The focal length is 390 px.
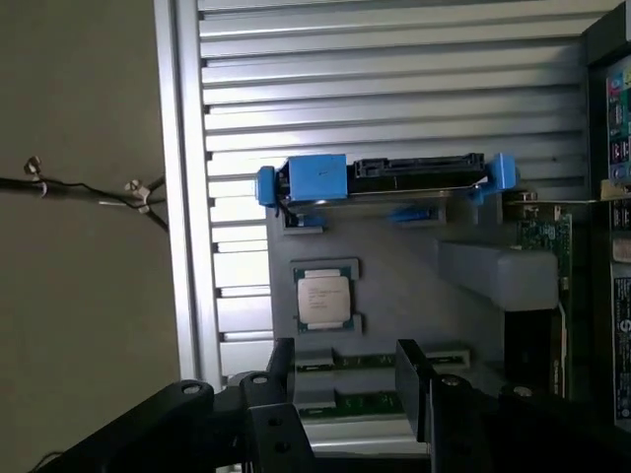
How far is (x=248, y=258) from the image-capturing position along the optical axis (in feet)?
1.092

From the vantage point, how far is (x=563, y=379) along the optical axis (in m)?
0.253

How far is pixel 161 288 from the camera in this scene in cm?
116.8

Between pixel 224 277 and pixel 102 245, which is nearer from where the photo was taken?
pixel 224 277

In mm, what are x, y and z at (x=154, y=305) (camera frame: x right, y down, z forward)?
(-487, 197, 1172)

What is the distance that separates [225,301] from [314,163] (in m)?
0.200

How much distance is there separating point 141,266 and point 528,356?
112.0 cm

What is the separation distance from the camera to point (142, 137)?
1165 mm

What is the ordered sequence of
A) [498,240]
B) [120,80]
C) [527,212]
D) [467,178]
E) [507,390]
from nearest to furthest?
[507,390], [467,178], [527,212], [498,240], [120,80]

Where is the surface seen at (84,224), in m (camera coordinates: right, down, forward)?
(-0.702, -0.051, 1.171)

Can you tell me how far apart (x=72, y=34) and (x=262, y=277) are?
1273 millimetres

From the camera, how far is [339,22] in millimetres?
324

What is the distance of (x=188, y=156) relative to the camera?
0.331 metres

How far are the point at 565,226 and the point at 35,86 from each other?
1460mm

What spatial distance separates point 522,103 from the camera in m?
0.325

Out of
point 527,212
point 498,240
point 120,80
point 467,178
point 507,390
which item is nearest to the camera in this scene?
point 507,390

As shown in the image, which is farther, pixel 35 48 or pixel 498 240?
pixel 35 48

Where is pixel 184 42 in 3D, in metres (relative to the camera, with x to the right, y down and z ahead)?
(-0.110, -0.168, 0.325)

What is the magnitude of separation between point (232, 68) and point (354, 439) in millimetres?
338

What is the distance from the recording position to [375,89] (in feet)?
1.073

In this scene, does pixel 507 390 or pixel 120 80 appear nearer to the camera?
pixel 507 390

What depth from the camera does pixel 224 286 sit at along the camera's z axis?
33.5 centimetres

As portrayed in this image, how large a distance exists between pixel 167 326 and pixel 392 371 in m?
1.004
